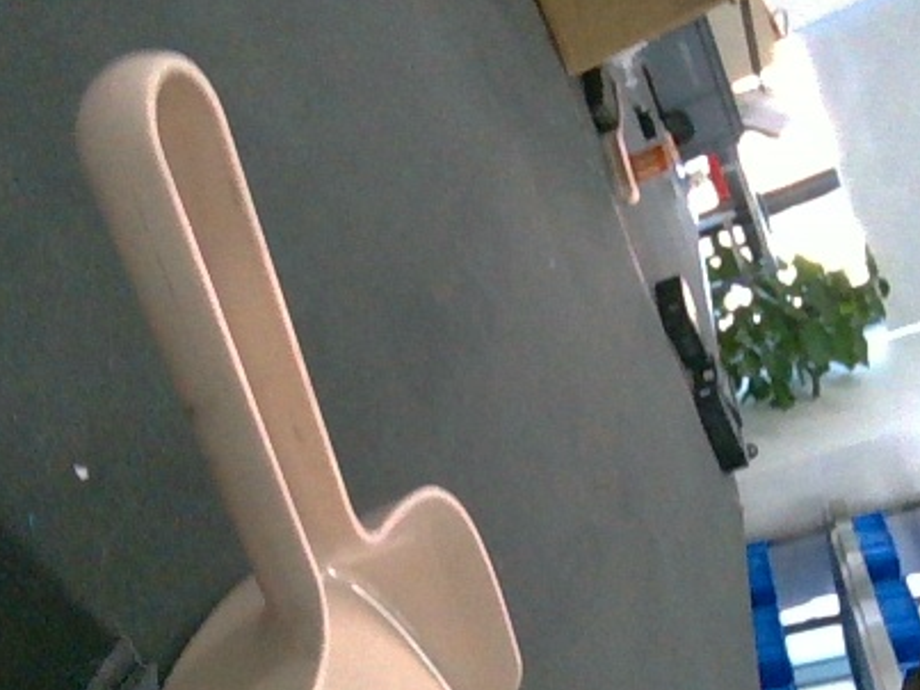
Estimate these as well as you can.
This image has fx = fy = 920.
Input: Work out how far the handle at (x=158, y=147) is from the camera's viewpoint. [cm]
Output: 15.5cm
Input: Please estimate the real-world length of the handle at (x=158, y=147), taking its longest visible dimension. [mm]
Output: 117mm
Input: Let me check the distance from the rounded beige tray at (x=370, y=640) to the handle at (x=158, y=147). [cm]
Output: 22.6cm
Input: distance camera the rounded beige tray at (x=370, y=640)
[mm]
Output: 345mm
